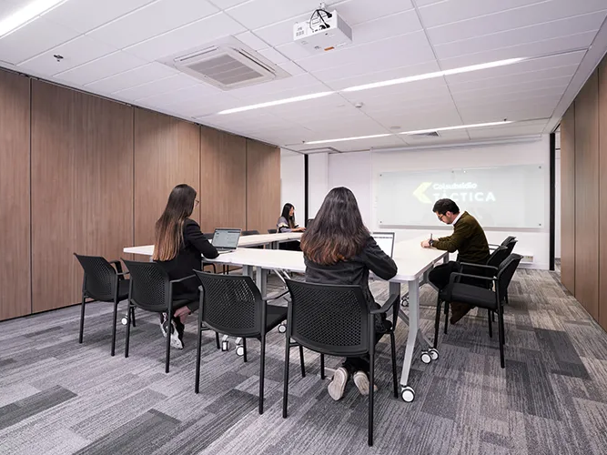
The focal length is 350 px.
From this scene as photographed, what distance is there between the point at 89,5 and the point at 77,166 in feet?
7.64

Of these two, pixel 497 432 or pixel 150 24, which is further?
pixel 150 24

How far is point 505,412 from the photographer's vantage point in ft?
6.43

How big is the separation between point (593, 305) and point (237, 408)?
3786 millimetres

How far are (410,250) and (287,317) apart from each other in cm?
180

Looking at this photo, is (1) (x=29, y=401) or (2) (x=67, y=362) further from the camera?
(2) (x=67, y=362)

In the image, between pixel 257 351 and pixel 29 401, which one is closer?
pixel 29 401

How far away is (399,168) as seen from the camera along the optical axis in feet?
27.0

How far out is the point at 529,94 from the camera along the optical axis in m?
4.32

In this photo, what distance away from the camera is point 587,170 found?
3703mm

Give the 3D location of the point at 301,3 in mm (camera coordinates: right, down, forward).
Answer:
(-10, -1648, 2544)

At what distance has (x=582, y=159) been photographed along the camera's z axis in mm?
3898

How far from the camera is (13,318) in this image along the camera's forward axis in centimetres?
387

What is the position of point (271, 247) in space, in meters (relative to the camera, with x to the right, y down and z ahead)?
(-0.52, 0.34, 5.80)

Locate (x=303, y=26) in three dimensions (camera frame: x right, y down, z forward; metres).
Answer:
(0.00, -1.55, 2.67)

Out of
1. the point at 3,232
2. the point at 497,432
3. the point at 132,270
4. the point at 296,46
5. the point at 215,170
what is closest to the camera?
the point at 497,432

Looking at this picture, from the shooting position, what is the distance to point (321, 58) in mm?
3413

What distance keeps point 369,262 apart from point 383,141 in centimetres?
596

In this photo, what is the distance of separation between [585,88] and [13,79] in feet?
21.0

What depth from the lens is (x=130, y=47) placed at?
3.26 m

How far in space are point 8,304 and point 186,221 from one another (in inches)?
101

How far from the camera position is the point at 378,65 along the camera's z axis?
3553mm

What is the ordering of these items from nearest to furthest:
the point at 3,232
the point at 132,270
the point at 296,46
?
the point at 132,270, the point at 296,46, the point at 3,232
